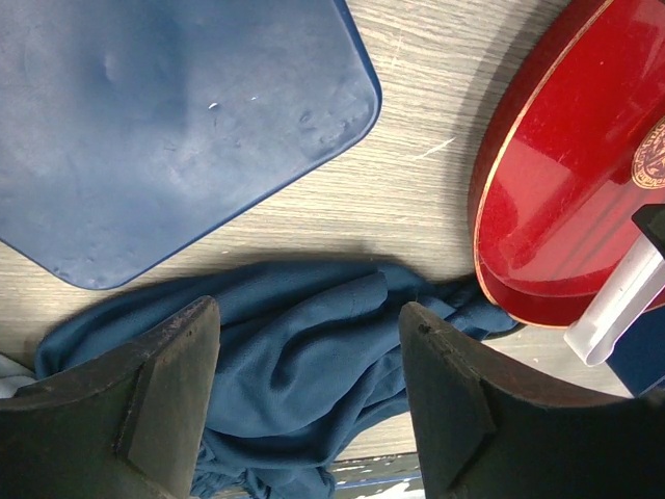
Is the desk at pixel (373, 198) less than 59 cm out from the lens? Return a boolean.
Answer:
True
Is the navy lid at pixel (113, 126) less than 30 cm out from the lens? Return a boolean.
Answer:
True
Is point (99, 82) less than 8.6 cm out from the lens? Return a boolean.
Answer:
False
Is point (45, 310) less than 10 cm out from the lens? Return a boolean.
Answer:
False
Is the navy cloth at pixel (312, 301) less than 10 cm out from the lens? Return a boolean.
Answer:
False
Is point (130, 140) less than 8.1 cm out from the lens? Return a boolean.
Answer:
False
